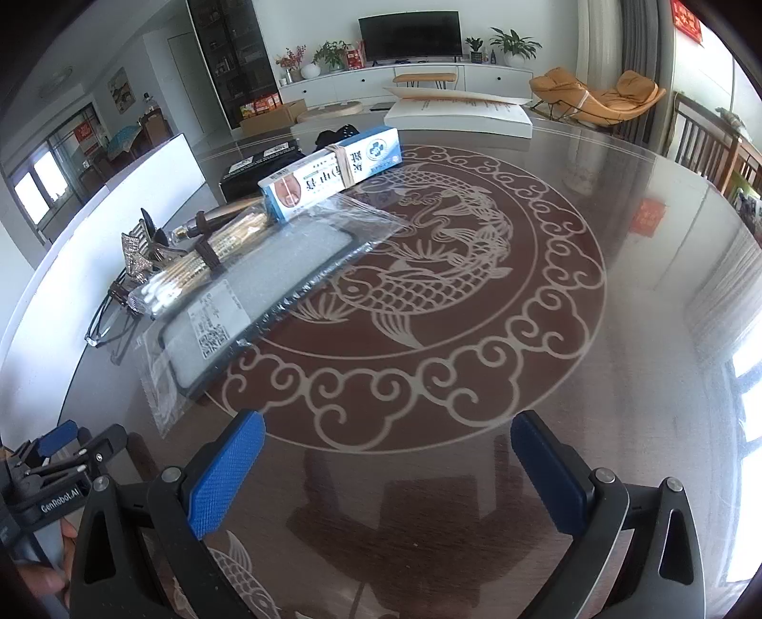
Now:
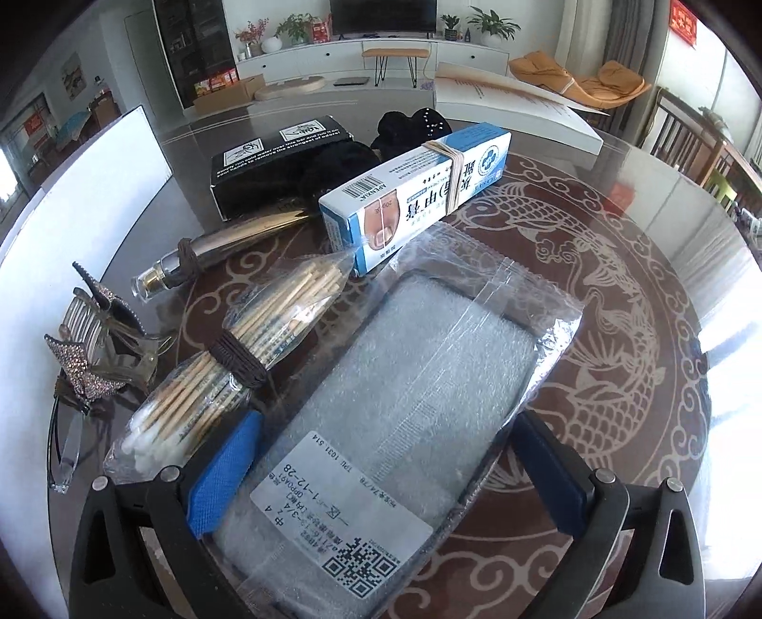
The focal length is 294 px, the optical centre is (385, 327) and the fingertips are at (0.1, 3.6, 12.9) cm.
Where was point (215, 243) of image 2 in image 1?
[218, 214]
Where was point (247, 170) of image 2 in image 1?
[239, 174]
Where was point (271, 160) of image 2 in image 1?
[253, 168]
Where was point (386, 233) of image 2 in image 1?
[293, 197]
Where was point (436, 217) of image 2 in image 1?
[337, 189]
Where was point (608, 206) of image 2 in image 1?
[507, 170]
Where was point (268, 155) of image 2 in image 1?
[253, 165]
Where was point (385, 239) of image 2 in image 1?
[293, 201]
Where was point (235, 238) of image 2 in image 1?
[229, 211]
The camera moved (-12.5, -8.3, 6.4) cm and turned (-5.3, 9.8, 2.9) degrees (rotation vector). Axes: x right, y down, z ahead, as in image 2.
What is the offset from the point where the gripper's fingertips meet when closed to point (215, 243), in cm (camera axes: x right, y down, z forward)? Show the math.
Same point in image 1: (218, 214)
Lens distortion: too large to triangulate
Depth by eye ~ 14.7 cm
Right of the camera ~ -10.1 cm
Down from the camera ~ -5.0 cm
Offset = (right, down, depth) - fingertips = (-10.1, -5.0, 14.7) - (0.1, 3.6, 12.9) = (-10.2, -8.6, 1.8) cm
If I closed now, would that point be between the fingertips? no
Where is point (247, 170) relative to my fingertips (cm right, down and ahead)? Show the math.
Same point in image 1: (239, 174)
Lens distortion: too large to triangulate
Depth by eye ~ 15.5 cm
Right of the camera ~ -9.0 cm
Down from the camera ~ -10.2 cm
Offset = (right, down, depth) - fingertips = (-9.0, -10.2, 15.5) - (0.1, 3.6, 12.9) = (-9.1, -13.8, 2.6) cm
If I closed now, would that point be between the fingertips? no
